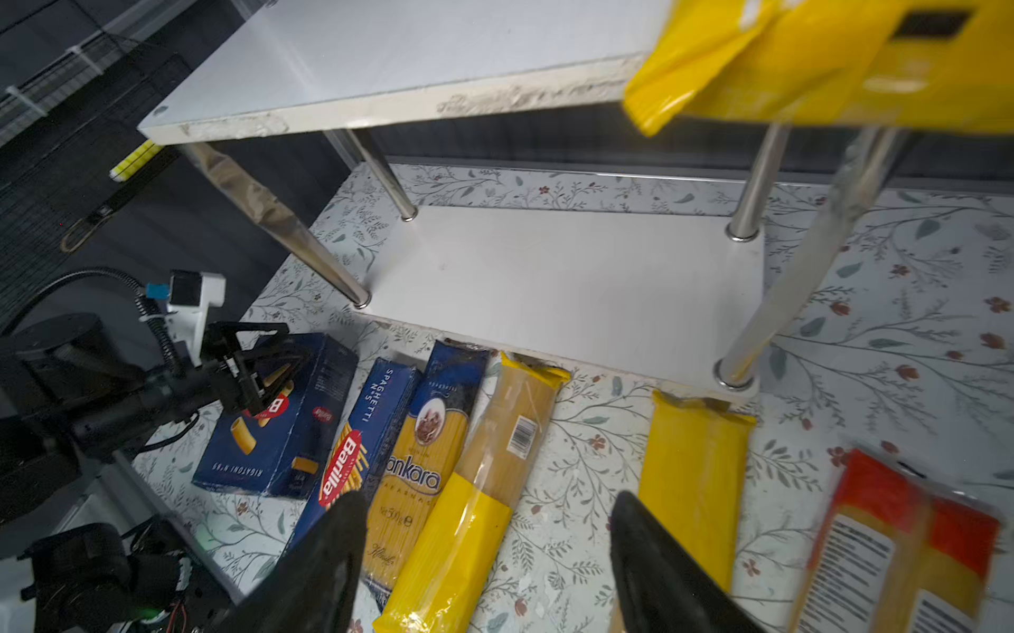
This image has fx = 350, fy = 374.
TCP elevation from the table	317 millimetres
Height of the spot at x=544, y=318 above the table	65 millimetres
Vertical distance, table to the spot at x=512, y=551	0 millimetres
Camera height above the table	418 millimetres
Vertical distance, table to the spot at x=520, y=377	38 millimetres
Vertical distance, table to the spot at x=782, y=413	0 millimetres
